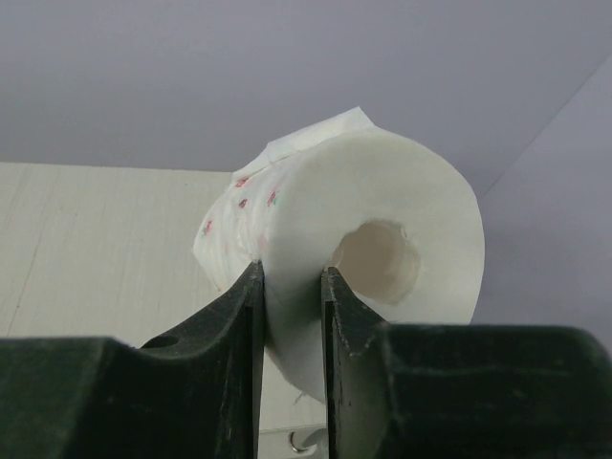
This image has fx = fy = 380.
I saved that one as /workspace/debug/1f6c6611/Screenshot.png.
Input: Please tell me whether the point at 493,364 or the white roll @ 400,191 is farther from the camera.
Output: the white roll @ 400,191
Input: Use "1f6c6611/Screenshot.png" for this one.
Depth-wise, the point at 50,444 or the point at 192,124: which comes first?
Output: the point at 50,444
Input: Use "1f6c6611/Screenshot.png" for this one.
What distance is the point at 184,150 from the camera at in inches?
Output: 14.3 inches
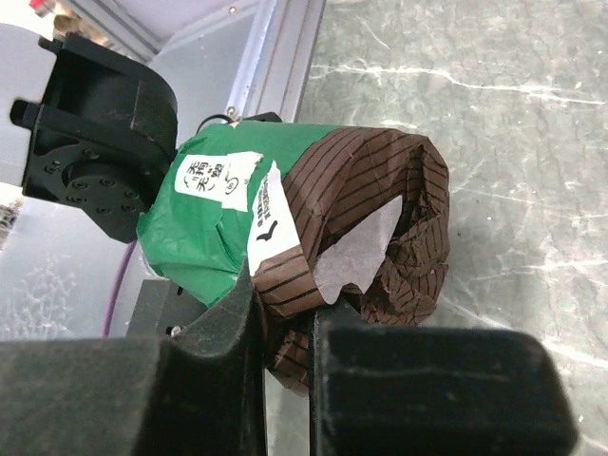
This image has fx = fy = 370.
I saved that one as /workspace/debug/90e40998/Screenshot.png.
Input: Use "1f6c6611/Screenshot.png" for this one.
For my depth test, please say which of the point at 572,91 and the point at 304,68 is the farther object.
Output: the point at 572,91
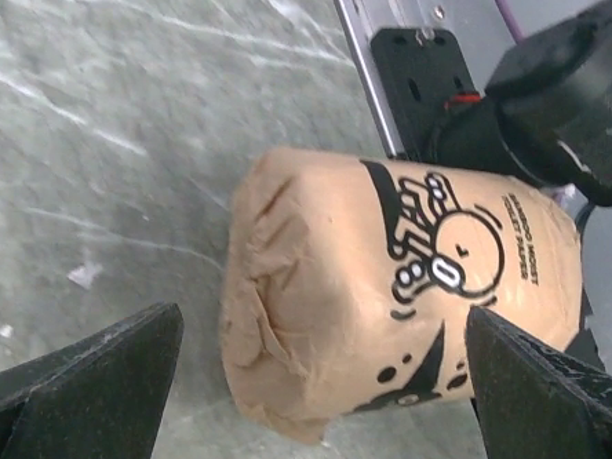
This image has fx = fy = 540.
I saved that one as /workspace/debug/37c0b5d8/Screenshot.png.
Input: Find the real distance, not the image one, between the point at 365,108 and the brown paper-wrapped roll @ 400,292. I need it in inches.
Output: 7.0 inches
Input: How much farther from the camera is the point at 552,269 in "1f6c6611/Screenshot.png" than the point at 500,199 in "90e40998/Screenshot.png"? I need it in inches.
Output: 8.3 inches
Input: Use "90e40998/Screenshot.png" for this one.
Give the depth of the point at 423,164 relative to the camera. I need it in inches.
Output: 5.7 inches
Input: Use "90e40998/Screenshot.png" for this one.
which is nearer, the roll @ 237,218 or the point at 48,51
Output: the roll @ 237,218
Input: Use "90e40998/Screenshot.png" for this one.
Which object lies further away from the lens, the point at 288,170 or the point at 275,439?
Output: the point at 288,170
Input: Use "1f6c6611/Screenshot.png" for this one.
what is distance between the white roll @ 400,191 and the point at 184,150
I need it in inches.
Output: 10.7 inches
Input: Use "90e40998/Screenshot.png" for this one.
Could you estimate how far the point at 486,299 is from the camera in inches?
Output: 7.3 inches
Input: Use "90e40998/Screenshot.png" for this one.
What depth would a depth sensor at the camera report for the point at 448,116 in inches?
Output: 9.4 inches
